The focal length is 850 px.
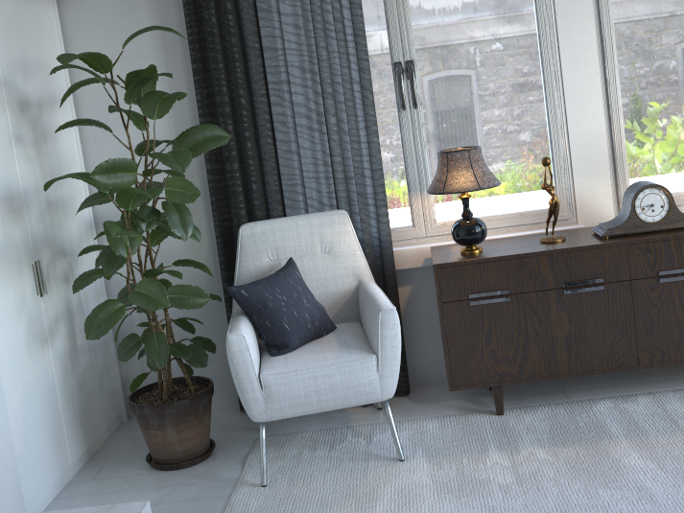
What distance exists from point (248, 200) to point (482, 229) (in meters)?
0.97

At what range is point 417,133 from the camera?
3.48 metres

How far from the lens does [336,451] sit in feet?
10.2

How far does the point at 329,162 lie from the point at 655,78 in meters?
1.38

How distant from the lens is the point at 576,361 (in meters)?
3.11

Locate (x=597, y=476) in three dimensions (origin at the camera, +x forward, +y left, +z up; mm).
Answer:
(2615, -779, -668)

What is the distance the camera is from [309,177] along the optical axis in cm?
342

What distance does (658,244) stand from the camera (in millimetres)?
3010

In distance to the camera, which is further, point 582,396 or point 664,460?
point 582,396

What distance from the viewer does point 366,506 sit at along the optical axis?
2642mm

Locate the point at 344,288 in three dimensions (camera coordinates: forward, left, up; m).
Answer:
(3.35, -0.01, -0.12)

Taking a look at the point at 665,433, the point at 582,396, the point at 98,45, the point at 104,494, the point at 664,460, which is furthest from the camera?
the point at 98,45

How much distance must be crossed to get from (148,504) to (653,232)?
6.46 feet

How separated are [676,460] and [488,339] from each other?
766 mm

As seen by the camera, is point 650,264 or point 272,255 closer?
point 650,264

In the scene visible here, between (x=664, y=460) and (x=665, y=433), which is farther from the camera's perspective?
(x=665, y=433)

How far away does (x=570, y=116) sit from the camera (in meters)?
3.43

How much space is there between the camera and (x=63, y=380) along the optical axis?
3218mm

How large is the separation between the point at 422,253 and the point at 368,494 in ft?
3.66

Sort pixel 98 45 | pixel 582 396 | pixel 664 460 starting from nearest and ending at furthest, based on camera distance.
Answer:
pixel 664 460
pixel 582 396
pixel 98 45

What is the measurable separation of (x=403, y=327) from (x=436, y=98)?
3.21 ft

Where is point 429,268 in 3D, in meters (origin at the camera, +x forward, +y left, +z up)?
(3.59, -0.37, -0.05)

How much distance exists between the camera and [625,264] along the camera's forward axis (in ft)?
9.95
